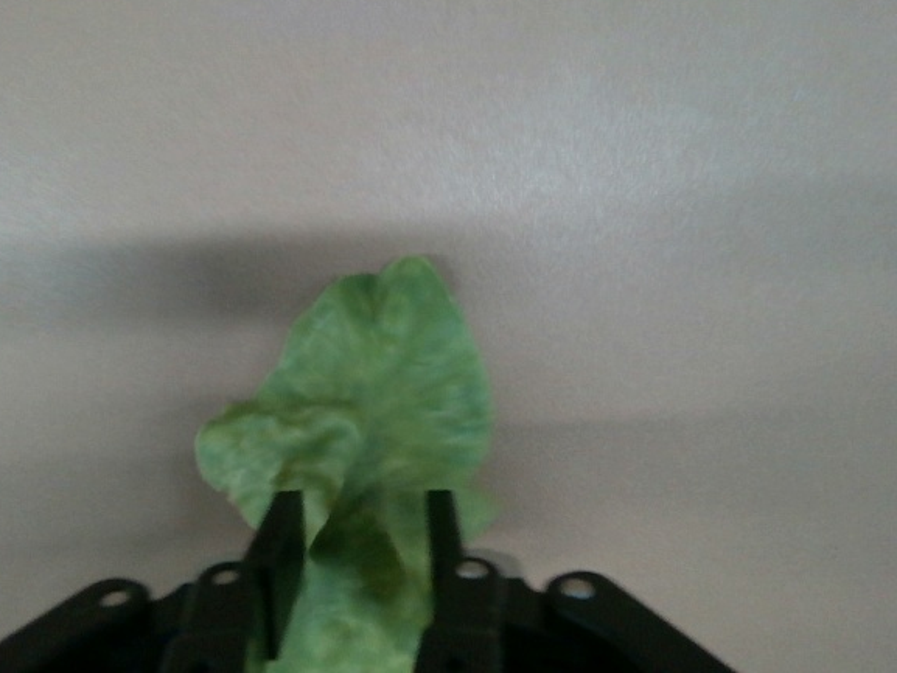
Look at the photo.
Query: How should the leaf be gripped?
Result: Close the jaws gently on it, since a thin leaf tears and bruises easily.
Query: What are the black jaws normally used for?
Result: They are normally used for grasping and holding objects.
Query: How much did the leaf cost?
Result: I can't tell the leaf's price from a photo.
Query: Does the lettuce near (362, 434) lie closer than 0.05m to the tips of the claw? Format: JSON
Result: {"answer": true}
